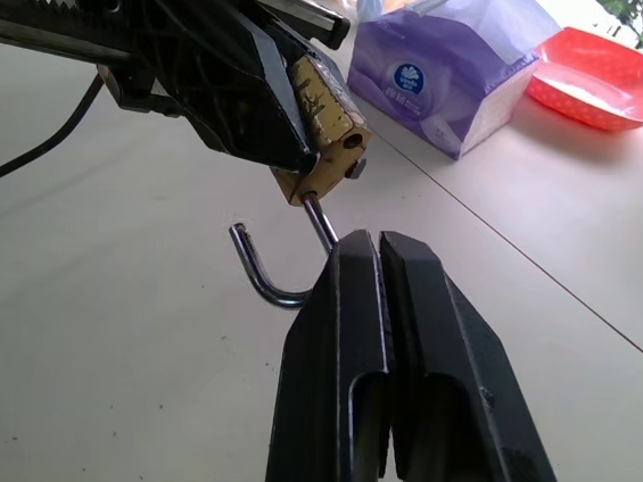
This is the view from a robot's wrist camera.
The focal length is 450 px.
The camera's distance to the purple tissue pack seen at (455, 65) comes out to 32.2 centimeters.
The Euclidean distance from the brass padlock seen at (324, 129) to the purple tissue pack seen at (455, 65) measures 26.7 centimeters.
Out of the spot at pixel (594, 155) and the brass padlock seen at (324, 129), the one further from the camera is the spot at pixel (594, 155).
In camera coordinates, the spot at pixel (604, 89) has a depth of 51.5 centimeters.
